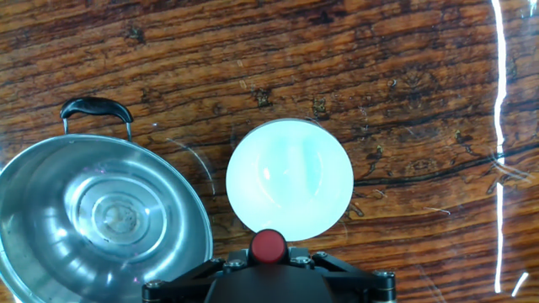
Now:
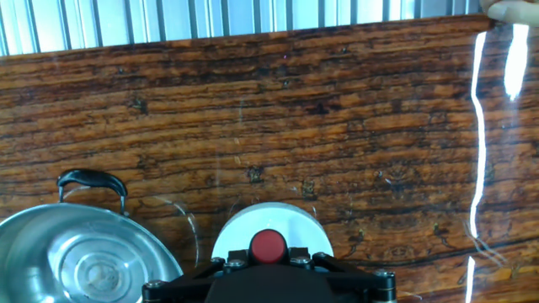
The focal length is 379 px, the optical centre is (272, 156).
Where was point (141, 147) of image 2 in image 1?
[143, 80]
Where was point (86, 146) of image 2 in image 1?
[88, 84]
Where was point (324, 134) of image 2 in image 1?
[331, 45]
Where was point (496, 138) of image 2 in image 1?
[516, 30]
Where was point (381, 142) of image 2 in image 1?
[392, 48]
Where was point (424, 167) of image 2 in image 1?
[441, 71]
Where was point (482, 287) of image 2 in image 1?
[514, 195]
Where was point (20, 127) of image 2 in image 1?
[20, 72]
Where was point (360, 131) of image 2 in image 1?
[369, 38]
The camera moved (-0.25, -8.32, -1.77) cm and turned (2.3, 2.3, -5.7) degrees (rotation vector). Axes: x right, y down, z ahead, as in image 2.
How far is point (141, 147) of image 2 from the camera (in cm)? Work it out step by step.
In image 1: (143, 80)
Lens distortion: small
Corrected for the turn = (143, 80) rotated by (-2.3, -2.3, 5.7) degrees = (134, 81)
Disparity in y = 81 − 147 = -66 px
Pixels from centre = 81 − 156 = -75 px
Depth = (focal length × move down − pixels from centre × move ahead) ÷ disparity = (379 × (-8.32) − (-75) × (-1.77)) ÷ (-66) = (-3153.28 − 132.75) ÷ (-66) = -3286.03 ÷ (-66) = 49.8 cm
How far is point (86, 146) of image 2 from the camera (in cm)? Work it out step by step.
In image 1: (88, 84)
Lens distortion: small
Corrected for the turn = (88, 84) rotated by (-2.3, -2.3, 5.7) degrees = (78, 80)
Disparity in y = 80 − 146 = -66 px
Pixels from centre = 80 − 156 = -76 px
Depth = (focal length × move down − pixels from centre × move ahead) ÷ disparity = (379 × (-8.32) − (-76) × (-1.77)) ÷ (-66) = (-3153.28 − 134.52) ÷ (-66) = -3287.8 ÷ (-66) = 49.8 cm
